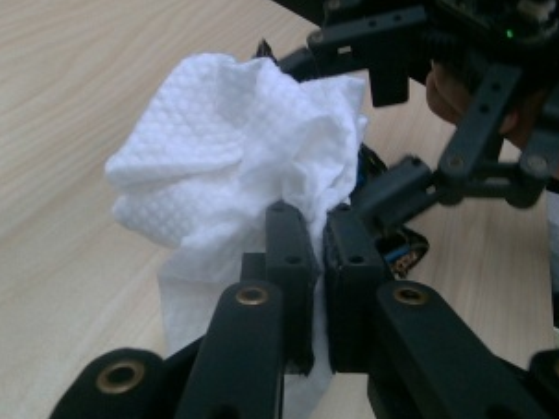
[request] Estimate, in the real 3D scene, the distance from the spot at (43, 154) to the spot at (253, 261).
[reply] 18.5 cm
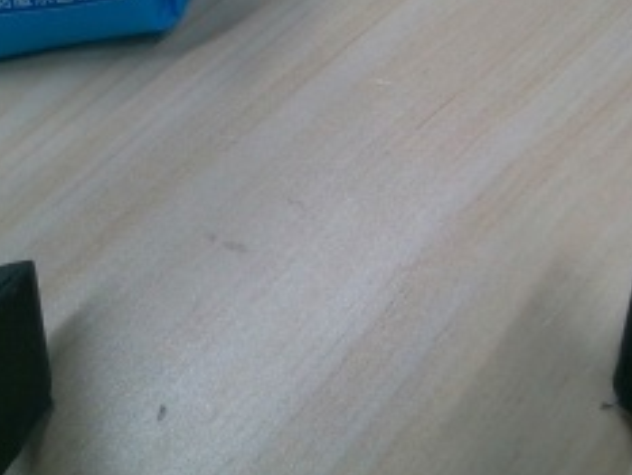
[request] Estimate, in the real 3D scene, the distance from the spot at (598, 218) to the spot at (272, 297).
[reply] 6.4 cm
